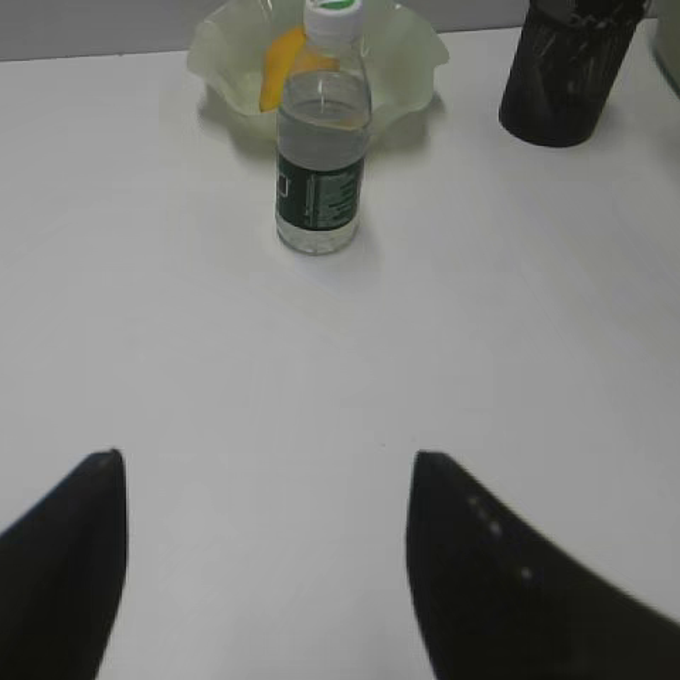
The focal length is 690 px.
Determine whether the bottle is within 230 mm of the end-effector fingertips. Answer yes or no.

no

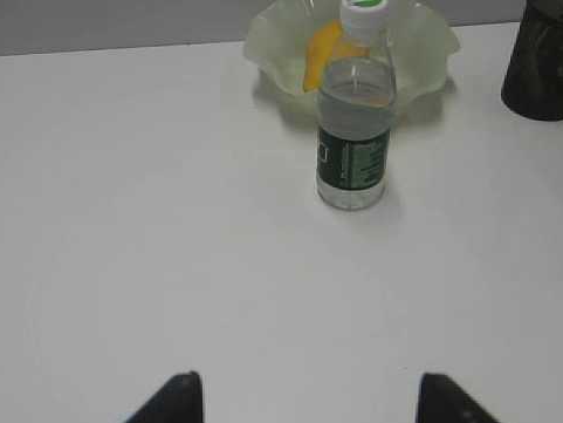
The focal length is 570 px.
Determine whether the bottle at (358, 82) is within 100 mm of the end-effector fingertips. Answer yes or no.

no

